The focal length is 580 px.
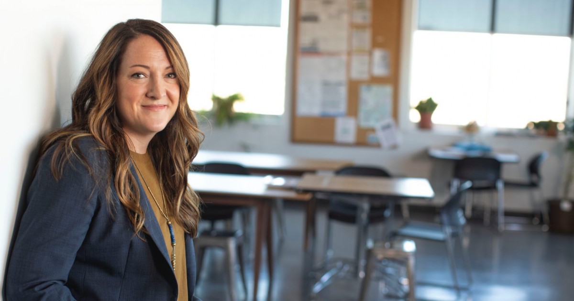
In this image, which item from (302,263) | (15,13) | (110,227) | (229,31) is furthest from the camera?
(229,31)

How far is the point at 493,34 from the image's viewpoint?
7.51m

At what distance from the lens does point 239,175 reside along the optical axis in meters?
4.69

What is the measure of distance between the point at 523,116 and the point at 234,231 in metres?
5.24

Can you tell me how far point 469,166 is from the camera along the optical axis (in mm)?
6480

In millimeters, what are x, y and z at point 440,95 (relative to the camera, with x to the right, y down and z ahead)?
(2050, -736, 7723)

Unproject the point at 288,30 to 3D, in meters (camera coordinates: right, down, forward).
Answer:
(0.02, -1.60, 7.69)

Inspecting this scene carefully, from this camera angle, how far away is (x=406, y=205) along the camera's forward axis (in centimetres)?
727

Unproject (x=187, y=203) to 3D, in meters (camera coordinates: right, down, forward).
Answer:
(-0.26, 0.14, 1.49)

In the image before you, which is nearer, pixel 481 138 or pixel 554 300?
pixel 554 300

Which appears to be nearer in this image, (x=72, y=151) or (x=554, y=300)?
(x=72, y=151)

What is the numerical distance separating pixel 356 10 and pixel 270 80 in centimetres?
148

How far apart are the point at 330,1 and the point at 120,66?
6.61 meters

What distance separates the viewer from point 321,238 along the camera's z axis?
576 centimetres

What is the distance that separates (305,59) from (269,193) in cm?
415

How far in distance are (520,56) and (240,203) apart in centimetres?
526

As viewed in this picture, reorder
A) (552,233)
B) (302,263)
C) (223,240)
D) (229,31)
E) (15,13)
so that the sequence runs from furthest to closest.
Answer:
(229,31) > (552,233) > (302,263) > (223,240) > (15,13)

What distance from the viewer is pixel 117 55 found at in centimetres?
125

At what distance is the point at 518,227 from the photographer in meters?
6.79

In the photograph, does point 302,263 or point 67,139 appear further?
point 302,263

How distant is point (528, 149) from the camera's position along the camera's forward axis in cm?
732

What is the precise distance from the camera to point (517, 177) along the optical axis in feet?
24.2

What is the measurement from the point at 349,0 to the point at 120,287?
6.83m
